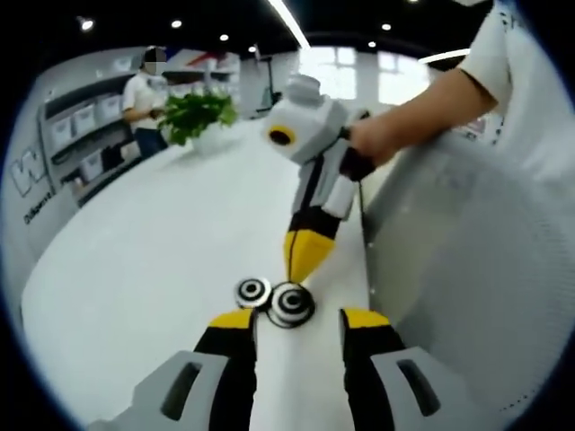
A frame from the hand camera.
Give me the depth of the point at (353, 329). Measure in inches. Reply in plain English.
Seen from the camera, the point at (353, 329) lies at a depth of 3.1 in.

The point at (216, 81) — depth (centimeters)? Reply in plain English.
Looking through the camera, the point at (216, 81) is about 272.4 cm away.

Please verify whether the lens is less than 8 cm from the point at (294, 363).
No.

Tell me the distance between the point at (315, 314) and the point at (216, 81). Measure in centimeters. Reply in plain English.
The actual distance between the point at (315, 314) and the point at (216, 81) is close to 405.0 cm.

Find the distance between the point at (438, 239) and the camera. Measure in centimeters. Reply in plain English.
Looking through the camera, the point at (438, 239) is about 17.4 cm away.

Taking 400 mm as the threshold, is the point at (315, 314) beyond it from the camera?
No.

